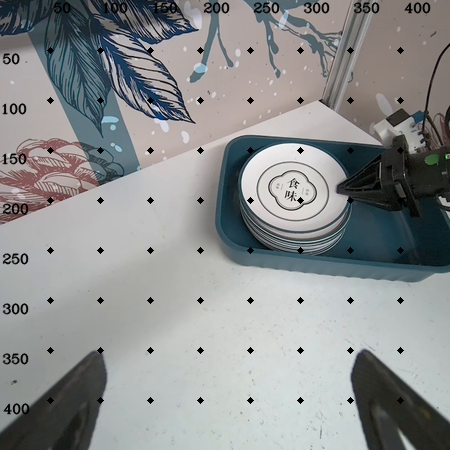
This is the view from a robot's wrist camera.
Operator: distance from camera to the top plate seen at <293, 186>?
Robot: Estimated at 17.5 in.
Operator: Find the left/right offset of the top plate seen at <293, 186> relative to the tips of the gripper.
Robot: Roughly 4.7 in right for the top plate seen at <293, 186>.
